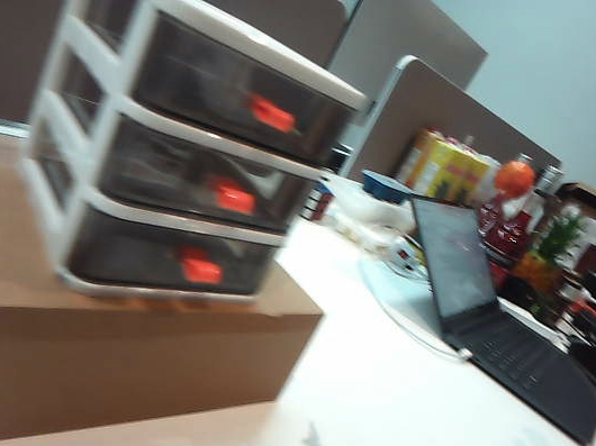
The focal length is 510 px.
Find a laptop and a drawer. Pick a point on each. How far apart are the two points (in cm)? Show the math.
Laptop: at (507, 351), depth ~ 79.5 cm
Drawer: at (115, 252), depth ~ 28.3 cm
Offset across the image ~ 41.8 cm
Depth offset = 79.5 - 28.3 = 51.2 cm
Straight-line distance = sqrt(offset across the image**2 + depth offset**2) = sqrt(41.8**2 + 51.2**2) = 66.1 cm
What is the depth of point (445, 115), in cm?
117.6
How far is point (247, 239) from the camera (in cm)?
33.2
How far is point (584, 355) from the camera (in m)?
0.366
